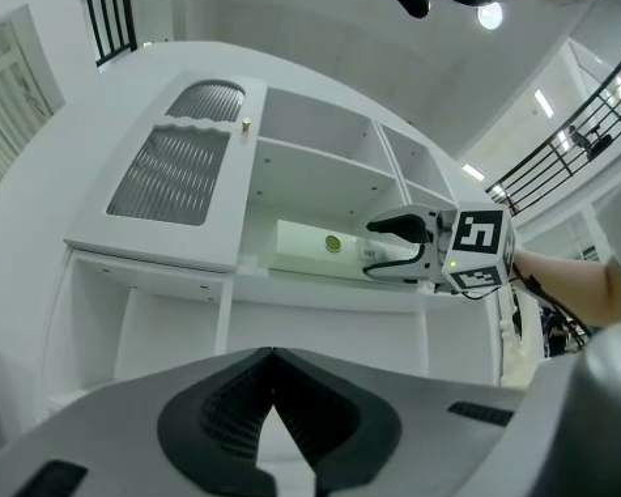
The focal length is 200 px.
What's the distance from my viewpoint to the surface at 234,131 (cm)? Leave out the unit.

37.7

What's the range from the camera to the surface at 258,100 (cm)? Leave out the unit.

46.3

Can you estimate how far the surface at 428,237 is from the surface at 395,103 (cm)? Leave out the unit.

576.5

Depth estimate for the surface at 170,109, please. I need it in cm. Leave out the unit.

35.3

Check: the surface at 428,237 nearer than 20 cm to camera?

nope

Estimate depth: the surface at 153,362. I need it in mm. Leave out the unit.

334

